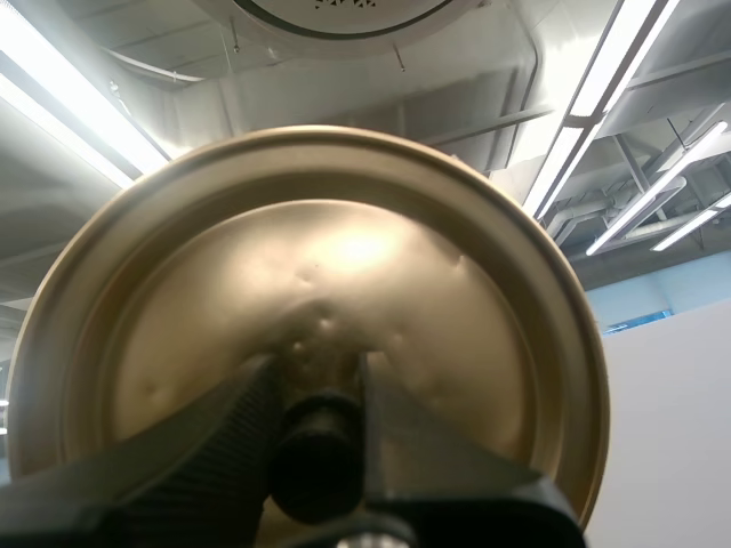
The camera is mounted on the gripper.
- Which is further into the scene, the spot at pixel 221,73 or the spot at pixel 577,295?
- The spot at pixel 221,73.
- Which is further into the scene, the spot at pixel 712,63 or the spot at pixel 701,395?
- The spot at pixel 712,63.
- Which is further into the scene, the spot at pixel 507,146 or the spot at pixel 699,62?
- The spot at pixel 507,146.
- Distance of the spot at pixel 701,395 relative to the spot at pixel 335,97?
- 2.05 metres.
